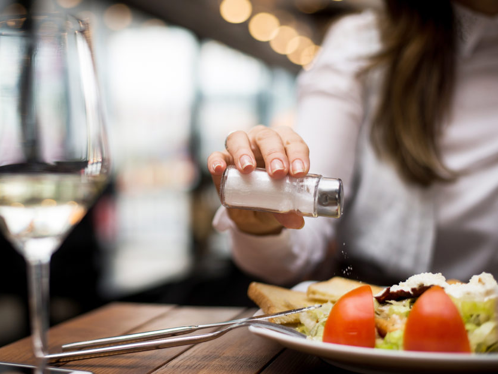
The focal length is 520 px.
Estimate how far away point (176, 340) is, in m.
0.497
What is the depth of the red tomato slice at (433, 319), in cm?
38.8
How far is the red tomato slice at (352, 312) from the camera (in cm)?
43.1
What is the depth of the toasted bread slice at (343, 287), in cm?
58.7
